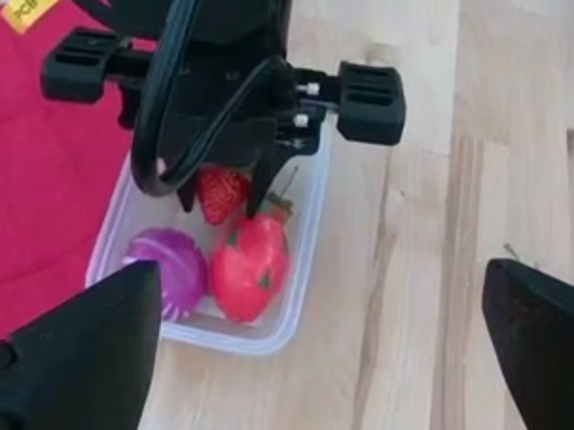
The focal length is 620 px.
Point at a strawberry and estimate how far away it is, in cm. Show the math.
Position in the image: (222, 194)
Edges: (197, 197), (247, 197)
Apparent size = 247 − 197 = 50 px
Actual size ≈ 2.8 cm
Depth = focal length × actual size / apparent size = 620 × 2.8 / 50 = 34.7 cm
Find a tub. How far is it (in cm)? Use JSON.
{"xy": [211, 266], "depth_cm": 37.2}
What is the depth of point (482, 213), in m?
0.45
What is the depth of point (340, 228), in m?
0.43
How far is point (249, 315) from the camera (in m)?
0.36
